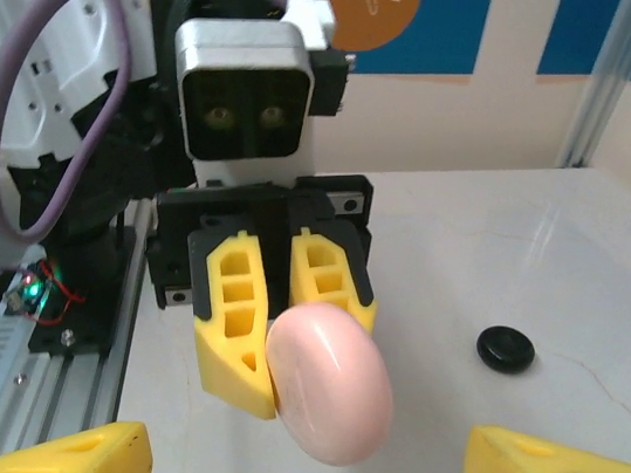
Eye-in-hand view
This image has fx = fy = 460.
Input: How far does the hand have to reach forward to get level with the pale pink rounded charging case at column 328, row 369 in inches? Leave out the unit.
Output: 1.1
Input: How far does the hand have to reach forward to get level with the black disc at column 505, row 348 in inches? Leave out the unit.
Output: 10.6
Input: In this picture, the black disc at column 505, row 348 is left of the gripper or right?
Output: right
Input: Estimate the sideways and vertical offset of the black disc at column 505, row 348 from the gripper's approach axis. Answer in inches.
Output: right by 7.0, down by 6.4
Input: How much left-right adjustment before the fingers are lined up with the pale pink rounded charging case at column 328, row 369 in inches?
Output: right by 0.2
